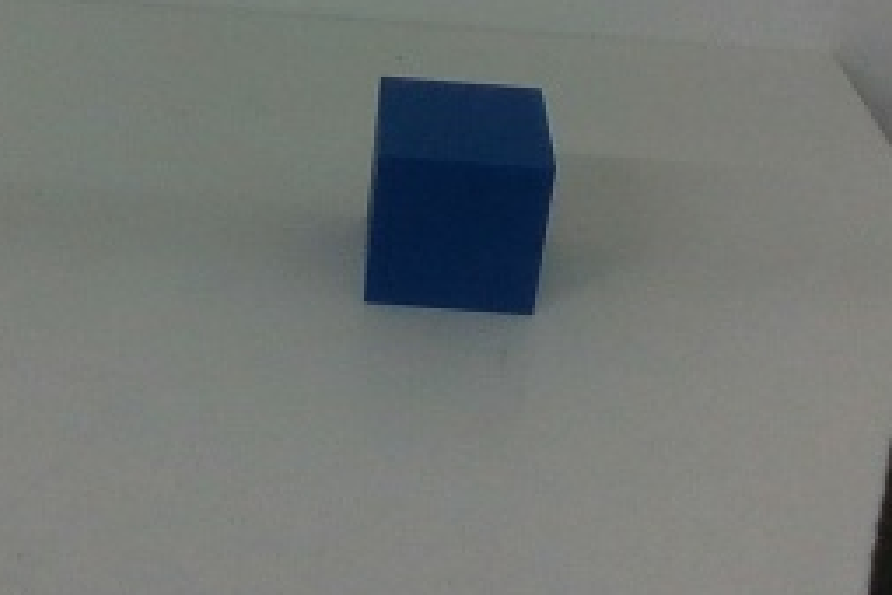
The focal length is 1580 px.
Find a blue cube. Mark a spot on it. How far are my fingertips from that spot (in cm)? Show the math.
Where the fingertips would meet: at (400, 509), depth ≈ 11.9 cm
Blue cube: at (459, 194), depth ≈ 44.1 cm
Forward = object depth - fingertip depth = 44.1 - 11.9 = 32.2 cm
Right of the fingertips ≈ 3.5 cm
Down from the fingertips ≈ -0.2 cm
Total distance = sqrt(forward^2 + right^2 + down^2) = sqrt(32.2^2 + 3.5^2 + (-0.2)^2) = 32.4 cm
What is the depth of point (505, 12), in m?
0.656
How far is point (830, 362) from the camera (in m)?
0.465
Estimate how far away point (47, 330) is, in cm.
44.4
